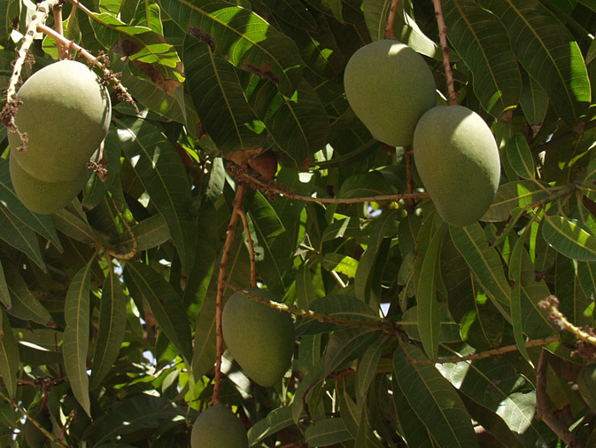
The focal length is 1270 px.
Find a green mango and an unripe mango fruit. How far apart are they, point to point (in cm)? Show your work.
Green mango: pixel (457, 162), depth ≈ 97.1 cm
Unripe mango fruit: pixel (59, 121), depth ≈ 99.5 cm
Difference in the image plane ≈ 30.8 cm
Depth difference = 99.5 - 97.1 = 2.4 cm
Distance = √(difference in the image plane² + depth difference²) = √(30.8² + 2.4²) = 30.9 cm
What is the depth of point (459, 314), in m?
1.41
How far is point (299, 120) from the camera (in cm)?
134.6
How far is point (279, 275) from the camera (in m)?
1.55
